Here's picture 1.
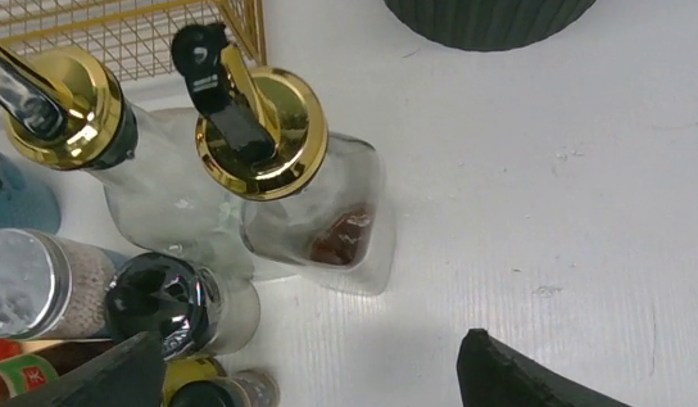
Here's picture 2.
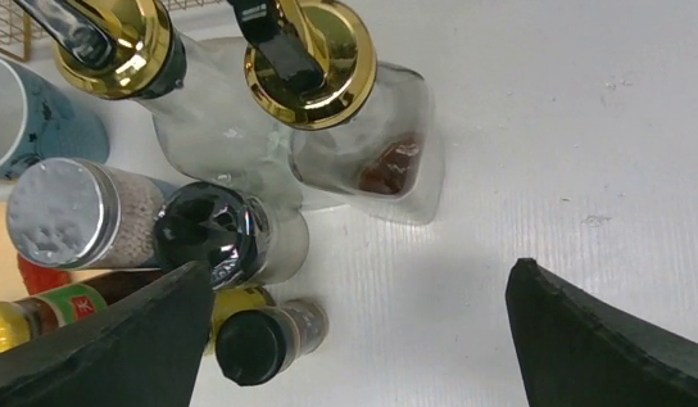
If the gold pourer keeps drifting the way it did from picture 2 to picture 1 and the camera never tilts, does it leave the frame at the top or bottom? bottom
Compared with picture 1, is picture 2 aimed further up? no
